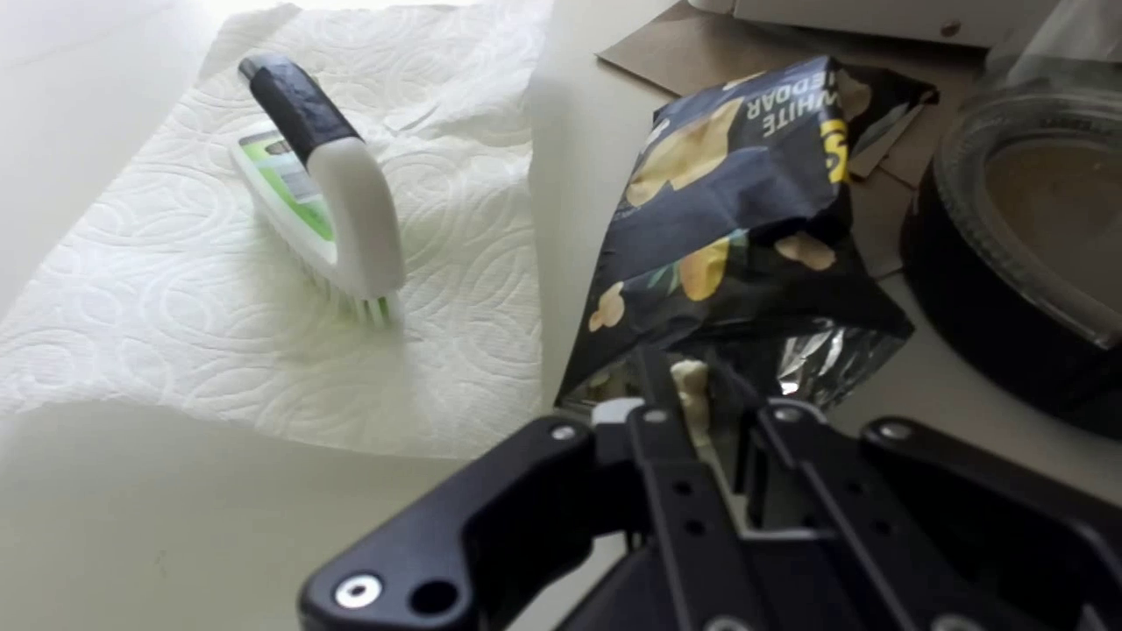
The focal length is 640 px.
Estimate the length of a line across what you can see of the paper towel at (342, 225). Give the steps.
True size ≈ 17.3 cm
Edges: (80, 220), (532, 229)
Size in the image = √((532 − 80)² + (229 − 220)²) = 452 px
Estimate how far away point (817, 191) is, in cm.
19.5
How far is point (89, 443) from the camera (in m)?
0.20
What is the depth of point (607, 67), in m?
0.36
